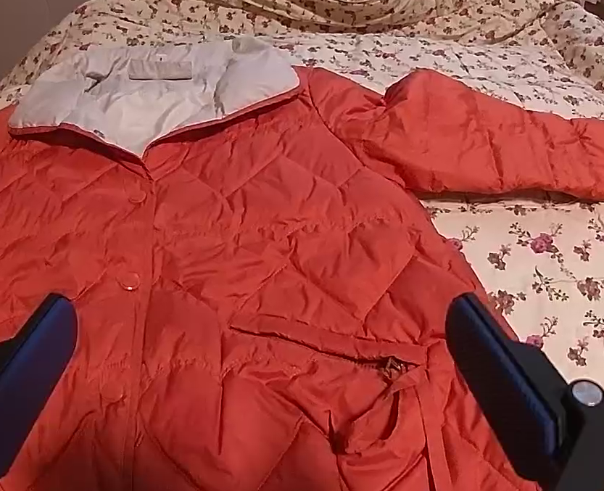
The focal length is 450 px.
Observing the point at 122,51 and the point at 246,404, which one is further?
the point at 122,51

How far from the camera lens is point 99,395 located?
258 mm

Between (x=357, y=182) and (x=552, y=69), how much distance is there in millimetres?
630

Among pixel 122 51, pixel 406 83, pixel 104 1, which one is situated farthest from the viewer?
pixel 104 1

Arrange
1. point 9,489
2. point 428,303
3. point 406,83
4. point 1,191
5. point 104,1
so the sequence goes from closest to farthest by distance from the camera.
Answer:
point 9,489
point 428,303
point 1,191
point 406,83
point 104,1

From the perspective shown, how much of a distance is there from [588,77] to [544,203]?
647 mm

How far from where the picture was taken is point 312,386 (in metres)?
0.263

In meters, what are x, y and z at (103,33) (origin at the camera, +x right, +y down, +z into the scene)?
(-0.390, -0.409, 0.742)

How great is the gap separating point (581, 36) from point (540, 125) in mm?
624

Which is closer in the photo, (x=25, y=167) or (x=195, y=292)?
(x=195, y=292)

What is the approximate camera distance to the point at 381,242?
35.5 centimetres

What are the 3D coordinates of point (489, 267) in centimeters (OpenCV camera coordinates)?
(16.9, 2.4, 37.9)

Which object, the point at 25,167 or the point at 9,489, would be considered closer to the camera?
the point at 9,489

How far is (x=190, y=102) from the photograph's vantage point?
0.493 metres

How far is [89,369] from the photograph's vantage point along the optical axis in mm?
270

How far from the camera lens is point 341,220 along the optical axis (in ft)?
1.246

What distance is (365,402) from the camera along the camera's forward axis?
0.834ft

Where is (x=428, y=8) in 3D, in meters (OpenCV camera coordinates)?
(0.346, -0.602, 1.013)

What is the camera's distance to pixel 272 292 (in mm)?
331

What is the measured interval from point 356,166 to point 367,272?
12.9cm

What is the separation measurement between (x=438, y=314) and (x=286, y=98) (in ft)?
0.974

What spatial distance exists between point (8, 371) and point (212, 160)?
14.87 inches

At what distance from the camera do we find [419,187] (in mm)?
425
